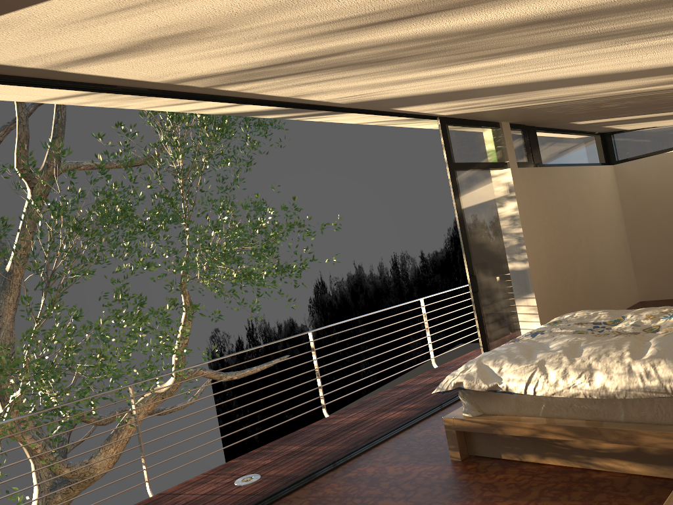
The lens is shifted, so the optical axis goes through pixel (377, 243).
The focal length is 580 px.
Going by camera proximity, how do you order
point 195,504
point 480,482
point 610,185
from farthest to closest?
point 610,185 → point 195,504 → point 480,482

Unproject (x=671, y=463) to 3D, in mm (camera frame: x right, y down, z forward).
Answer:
(1425, 1066, 2815)

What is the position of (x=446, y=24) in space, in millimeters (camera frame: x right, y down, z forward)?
(287, -901, 2390)

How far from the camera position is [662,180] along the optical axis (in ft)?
25.9

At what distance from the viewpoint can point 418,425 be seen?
4442 millimetres

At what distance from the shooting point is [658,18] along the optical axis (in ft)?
8.24

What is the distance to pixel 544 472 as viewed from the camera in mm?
3178

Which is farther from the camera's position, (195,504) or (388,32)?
(195,504)

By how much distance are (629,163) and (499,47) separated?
6074 mm

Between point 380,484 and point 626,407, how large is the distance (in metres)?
1.46

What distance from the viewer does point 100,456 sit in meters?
10.1

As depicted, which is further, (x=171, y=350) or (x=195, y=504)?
(x=171, y=350)

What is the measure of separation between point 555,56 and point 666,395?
1.82 meters

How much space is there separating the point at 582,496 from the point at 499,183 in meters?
3.64

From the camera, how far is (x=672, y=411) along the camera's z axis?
9.16 ft

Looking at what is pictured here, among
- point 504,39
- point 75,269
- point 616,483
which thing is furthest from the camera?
point 75,269

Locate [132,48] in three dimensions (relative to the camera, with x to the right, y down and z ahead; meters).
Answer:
(-1.02, -0.82, 2.43)

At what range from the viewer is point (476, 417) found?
3.48 m

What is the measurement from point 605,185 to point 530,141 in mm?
1951

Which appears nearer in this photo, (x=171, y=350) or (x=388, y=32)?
(x=388, y=32)

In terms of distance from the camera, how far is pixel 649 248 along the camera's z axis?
8.10 m

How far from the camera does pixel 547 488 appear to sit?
9.76 ft

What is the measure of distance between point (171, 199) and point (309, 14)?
22.2 ft
